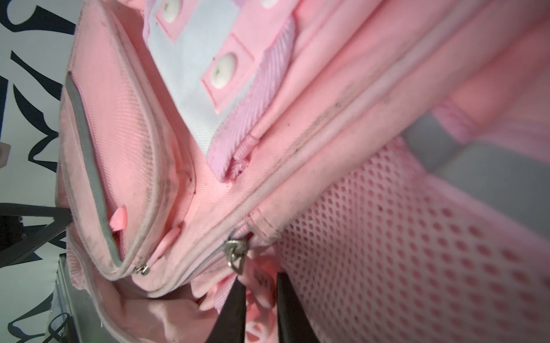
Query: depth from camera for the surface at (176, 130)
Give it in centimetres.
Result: 11.3
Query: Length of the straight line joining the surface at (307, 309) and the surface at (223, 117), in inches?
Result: 3.5
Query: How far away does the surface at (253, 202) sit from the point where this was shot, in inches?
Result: 3.3
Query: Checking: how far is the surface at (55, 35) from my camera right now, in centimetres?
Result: 44.5
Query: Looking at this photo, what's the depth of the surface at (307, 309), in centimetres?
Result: 8.7
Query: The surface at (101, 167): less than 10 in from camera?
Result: Yes.
